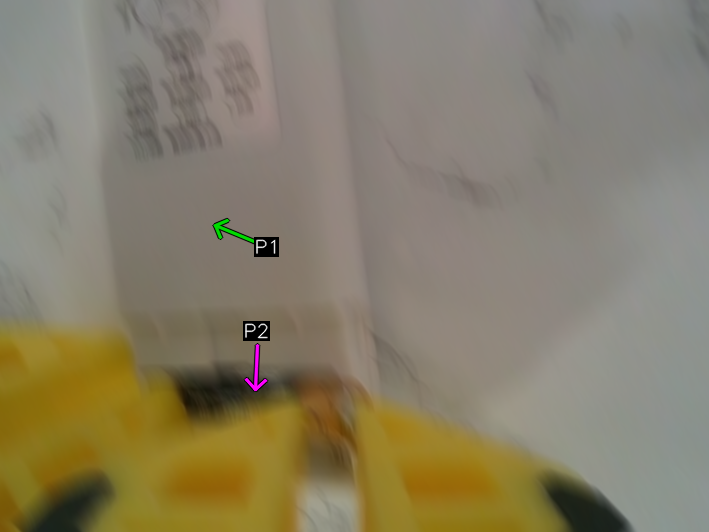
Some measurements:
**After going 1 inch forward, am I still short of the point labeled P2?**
No

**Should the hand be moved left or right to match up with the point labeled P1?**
Hmm, left.

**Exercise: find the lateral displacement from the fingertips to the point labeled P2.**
It comes to 0.6 inches left.

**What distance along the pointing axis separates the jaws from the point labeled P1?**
That'd be 1.0 inches.

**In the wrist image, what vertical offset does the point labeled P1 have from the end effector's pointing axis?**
Offset is 1.0 inches up.

